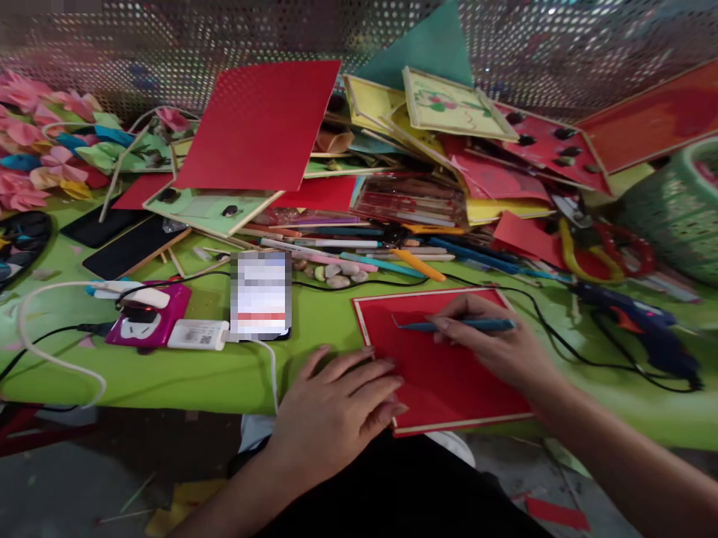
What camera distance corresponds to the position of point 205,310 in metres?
0.26

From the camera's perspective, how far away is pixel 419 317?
1.064 ft

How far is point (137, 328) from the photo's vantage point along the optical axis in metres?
0.21

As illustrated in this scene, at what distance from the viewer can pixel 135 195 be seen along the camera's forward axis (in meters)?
0.32

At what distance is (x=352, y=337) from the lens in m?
0.29

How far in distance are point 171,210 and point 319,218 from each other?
214 millimetres

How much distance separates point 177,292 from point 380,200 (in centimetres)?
33.1

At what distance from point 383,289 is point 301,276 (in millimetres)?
112

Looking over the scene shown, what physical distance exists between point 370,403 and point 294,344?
10.6 centimetres

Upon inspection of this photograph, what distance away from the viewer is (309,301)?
0.30m

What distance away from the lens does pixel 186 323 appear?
0.747 feet

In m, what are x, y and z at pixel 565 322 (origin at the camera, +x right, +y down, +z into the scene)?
(0.254, 0.091, 0.373)

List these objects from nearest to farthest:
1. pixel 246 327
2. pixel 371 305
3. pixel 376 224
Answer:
pixel 246 327 → pixel 371 305 → pixel 376 224

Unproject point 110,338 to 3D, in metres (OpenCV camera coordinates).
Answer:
(-0.261, 0.100, 0.198)

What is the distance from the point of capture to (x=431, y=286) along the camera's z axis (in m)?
0.35

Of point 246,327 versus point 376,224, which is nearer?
point 246,327

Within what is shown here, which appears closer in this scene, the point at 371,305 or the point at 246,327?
the point at 246,327

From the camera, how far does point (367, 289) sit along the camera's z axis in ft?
1.07

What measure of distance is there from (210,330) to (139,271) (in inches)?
6.54

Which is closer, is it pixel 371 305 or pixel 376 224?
pixel 371 305

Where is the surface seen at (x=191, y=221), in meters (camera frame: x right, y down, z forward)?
(-0.213, -0.082, 0.265)

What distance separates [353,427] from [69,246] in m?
0.48

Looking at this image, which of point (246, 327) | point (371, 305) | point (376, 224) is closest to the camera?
point (246, 327)
